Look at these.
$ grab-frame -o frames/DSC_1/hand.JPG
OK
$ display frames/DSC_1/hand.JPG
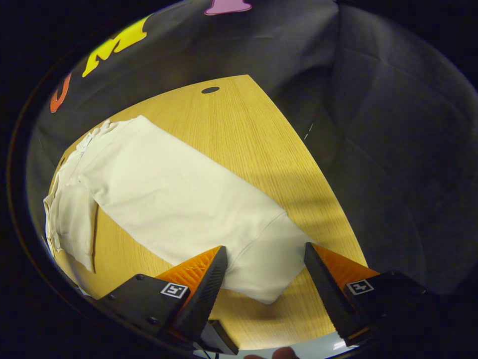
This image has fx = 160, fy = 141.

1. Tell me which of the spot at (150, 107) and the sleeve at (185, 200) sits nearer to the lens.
the sleeve at (185, 200)
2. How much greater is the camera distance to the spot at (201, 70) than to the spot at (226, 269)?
0.34m
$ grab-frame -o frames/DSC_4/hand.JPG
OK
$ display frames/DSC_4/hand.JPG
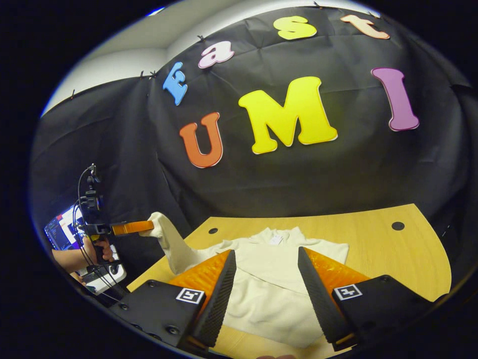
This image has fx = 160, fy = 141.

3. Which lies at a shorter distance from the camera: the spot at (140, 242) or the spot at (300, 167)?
the spot at (300, 167)
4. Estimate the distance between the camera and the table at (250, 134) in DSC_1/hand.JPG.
0.24m
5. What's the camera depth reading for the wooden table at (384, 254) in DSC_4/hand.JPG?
0.28m
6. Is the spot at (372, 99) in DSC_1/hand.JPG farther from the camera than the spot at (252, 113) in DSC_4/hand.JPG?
no
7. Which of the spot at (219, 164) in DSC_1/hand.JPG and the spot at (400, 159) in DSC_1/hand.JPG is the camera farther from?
the spot at (400, 159) in DSC_1/hand.JPG
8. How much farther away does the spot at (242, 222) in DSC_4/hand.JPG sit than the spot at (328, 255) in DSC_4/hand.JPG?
0.44m
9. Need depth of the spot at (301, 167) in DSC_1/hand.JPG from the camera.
0.19m
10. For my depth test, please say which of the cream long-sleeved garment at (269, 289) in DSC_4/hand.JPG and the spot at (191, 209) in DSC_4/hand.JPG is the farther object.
the spot at (191, 209) in DSC_4/hand.JPG
